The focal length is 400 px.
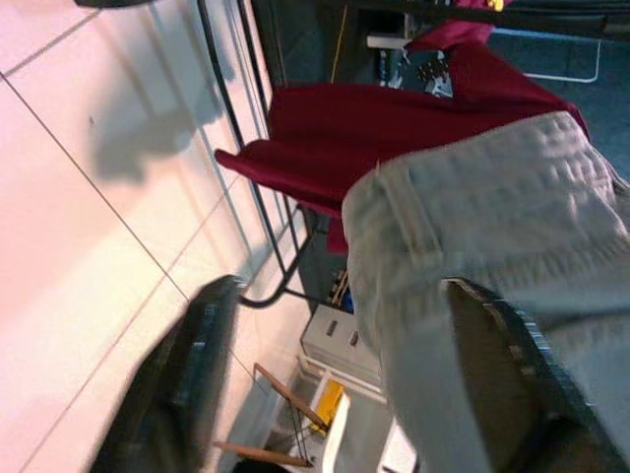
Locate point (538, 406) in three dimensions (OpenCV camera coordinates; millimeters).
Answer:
(39, 30, 70)

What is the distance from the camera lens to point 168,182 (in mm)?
979

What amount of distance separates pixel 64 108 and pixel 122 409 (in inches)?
32.39

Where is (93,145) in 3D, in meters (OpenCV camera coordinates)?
(-0.443, -0.176, 0.783)

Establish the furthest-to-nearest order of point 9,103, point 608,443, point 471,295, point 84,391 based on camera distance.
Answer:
point 84,391
point 9,103
point 471,295
point 608,443

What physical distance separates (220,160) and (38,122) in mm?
341

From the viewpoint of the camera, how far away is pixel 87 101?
75.6cm

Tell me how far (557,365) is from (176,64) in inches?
39.54

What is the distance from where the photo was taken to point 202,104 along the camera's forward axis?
1025 mm

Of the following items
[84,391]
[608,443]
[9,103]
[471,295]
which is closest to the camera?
[608,443]

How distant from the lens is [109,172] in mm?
826

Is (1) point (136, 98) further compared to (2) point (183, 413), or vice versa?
(1) point (136, 98)

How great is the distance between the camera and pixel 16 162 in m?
0.674

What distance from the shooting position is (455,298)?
4.30 inches

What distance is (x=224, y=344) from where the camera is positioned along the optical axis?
0.284 ft

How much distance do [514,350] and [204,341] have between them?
62 mm

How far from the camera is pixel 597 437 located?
0.206ft

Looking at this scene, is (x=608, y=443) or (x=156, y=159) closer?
(x=608, y=443)

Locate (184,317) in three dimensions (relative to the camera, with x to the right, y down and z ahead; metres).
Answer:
(-0.029, 0.018, 0.086)

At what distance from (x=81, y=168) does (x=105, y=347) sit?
41.5 cm

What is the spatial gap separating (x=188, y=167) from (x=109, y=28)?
357 mm

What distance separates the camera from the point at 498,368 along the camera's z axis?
0.082 metres

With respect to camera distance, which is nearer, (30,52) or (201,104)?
(30,52)
